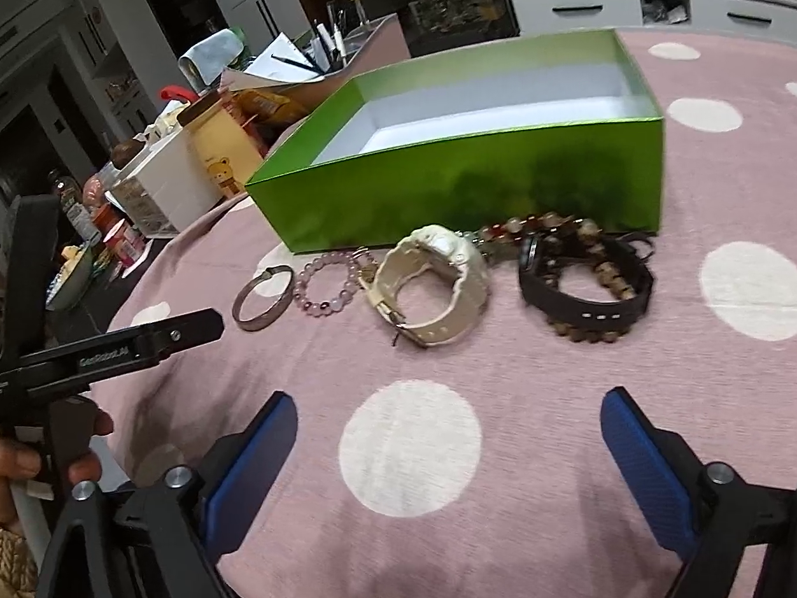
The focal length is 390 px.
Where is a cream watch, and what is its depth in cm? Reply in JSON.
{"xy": [437, 248], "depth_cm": 19.5}
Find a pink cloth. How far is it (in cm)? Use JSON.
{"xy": [521, 573], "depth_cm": 11.8}
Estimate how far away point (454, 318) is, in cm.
19.1
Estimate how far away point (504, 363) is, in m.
0.186
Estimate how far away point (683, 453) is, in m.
0.075
